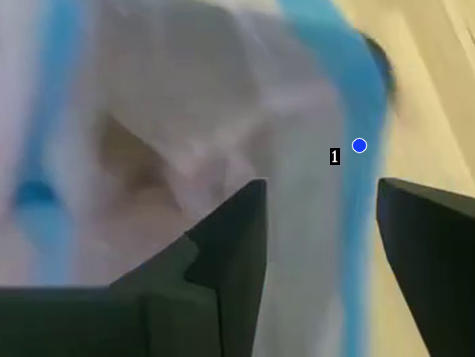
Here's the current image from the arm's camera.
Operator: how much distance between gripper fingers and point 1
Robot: 12.0 in
